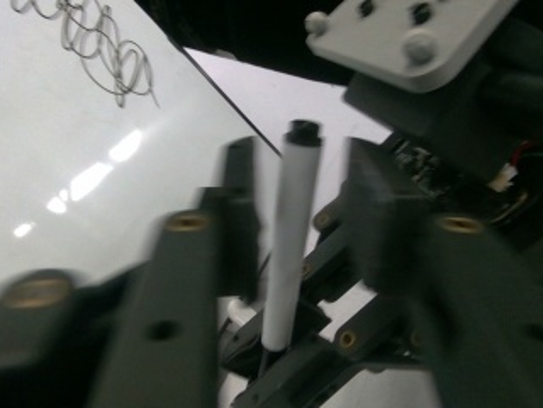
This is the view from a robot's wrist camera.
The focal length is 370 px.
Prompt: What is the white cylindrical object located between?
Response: The two dark gripper fingers.

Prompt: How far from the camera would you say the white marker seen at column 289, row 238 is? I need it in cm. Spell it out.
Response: Eleven centimetres

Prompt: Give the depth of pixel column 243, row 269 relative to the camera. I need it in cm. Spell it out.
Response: Nine centimetres

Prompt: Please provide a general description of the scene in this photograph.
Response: The view looks past blurred, dark gripper fingers toward a glossy white surface with bright reflections. A white cylinder with a dark tip stands out near the center, and dark mechanical parts with brass-coloured fittings are visible behind it. Looping lines appear on the white surface, and a pale plate is mounted on dark equipment to one side.

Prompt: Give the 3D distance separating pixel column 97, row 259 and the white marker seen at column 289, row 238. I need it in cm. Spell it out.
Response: Thirteen centimetres

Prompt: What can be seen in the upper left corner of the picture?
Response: There is a tangle of thin, dark, looping lines on the white surface.

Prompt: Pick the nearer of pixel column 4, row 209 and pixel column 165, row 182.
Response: Pixel column 4, row 209

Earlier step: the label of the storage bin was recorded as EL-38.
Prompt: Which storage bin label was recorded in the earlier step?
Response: EL-38

